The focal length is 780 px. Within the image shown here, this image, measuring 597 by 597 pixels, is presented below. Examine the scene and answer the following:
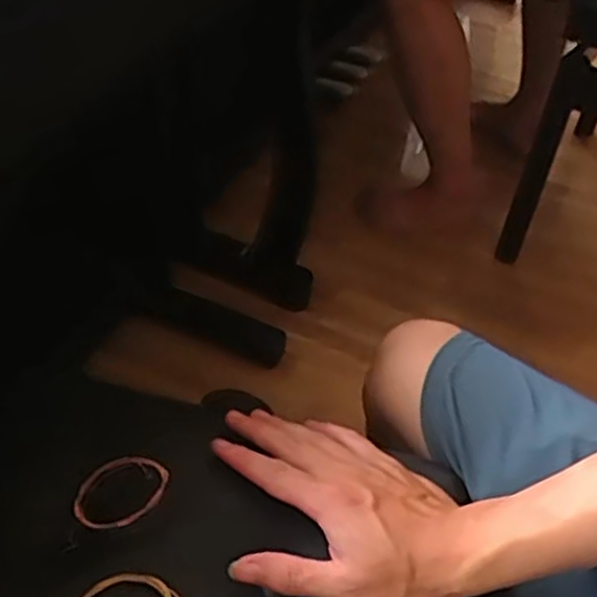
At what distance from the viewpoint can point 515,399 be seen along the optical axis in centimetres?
53.9

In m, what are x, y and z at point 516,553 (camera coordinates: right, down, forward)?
(0.114, 0.134, 0.406)

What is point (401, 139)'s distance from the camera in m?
1.944

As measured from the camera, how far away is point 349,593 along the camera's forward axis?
0.414 metres

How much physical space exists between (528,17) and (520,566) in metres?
1.835

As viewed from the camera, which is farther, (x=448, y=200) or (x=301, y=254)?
(x=448, y=200)

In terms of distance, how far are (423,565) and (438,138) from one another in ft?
4.024

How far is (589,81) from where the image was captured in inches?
51.04

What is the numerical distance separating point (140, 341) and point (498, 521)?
0.885 meters

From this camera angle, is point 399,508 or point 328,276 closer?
point 399,508

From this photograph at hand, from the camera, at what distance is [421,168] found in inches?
74.54

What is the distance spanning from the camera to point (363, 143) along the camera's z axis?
176.5 centimetres

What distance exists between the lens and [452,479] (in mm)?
517

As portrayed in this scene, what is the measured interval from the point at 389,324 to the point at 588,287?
41.6 centimetres

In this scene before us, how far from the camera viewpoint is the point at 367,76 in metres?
2.008

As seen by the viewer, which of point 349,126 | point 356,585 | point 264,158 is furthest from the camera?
point 349,126

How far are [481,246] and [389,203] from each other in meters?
0.217

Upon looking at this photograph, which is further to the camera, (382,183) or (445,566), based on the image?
(382,183)

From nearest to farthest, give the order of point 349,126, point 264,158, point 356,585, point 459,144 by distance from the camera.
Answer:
point 356,585 < point 264,158 < point 459,144 < point 349,126

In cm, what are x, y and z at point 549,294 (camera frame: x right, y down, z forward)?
(48.3, -0.7, 152.2)

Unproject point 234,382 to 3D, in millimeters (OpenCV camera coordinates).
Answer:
(-102, 135, 1239)

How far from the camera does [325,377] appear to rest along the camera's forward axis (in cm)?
128.4

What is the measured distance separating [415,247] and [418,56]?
38.8cm
